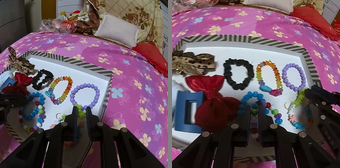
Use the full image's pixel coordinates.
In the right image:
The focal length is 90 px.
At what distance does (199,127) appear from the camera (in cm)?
9.9

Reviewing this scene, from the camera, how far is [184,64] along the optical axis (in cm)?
13.3

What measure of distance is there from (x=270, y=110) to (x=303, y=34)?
1.256ft

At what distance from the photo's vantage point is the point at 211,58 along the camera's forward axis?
158 millimetres

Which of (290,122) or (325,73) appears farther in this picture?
(325,73)

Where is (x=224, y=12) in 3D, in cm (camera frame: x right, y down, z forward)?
(-15.0, -33.8, 33.1)

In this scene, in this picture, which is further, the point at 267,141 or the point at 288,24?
the point at 288,24

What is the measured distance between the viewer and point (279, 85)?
7.08 inches

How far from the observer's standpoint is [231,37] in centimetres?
18.8

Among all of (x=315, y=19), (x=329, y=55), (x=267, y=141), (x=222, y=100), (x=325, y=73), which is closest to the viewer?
(x=267, y=141)

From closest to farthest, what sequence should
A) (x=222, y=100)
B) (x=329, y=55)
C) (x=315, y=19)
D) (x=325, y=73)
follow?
(x=222, y=100), (x=325, y=73), (x=329, y=55), (x=315, y=19)

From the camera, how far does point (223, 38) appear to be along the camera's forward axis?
0.613 feet

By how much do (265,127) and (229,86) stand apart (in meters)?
0.106

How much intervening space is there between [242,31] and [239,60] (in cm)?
13.4

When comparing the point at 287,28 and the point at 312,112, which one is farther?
the point at 287,28

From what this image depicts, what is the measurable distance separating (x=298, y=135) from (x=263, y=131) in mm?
31

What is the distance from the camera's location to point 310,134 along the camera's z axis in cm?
14.3

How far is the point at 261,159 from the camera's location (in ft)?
0.303

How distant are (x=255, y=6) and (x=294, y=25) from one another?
0.394m

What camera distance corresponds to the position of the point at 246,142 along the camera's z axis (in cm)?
6.6

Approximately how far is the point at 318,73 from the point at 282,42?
14.4 centimetres

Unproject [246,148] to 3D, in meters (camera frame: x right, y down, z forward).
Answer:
(-0.014, 0.101, 0.121)

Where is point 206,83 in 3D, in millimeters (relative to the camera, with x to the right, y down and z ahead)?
(-81, 0, 139)
